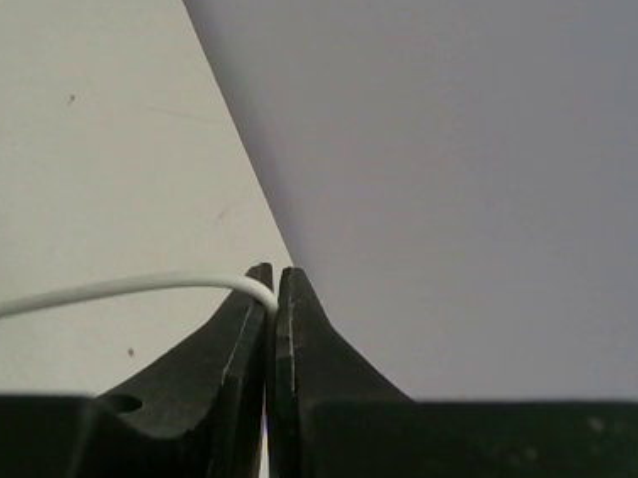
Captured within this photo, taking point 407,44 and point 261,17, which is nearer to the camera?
point 407,44

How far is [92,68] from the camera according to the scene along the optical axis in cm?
54.0

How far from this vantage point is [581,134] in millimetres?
506

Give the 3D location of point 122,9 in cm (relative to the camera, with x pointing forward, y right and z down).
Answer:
(57.7, -17.5, -20.4)

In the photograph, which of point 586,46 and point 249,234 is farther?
point 249,234

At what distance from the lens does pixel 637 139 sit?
487 mm

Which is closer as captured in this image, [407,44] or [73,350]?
[73,350]

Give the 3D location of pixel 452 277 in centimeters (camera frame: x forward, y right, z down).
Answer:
(61.3, 12.2, 3.5)

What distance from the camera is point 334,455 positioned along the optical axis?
0.04 m

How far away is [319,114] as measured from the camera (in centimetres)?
62.5

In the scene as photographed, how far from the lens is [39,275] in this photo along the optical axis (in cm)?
47.4

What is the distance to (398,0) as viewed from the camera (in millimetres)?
541

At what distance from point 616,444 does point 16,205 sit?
1.621 ft

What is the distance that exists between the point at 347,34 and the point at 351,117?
7.4cm

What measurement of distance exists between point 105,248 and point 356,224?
0.795ft

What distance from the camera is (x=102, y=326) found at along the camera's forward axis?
507 mm

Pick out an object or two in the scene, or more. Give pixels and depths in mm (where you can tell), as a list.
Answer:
- back wall (523, 46): 504 mm
- cord (16, 309)

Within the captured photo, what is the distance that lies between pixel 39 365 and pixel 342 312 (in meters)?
0.32
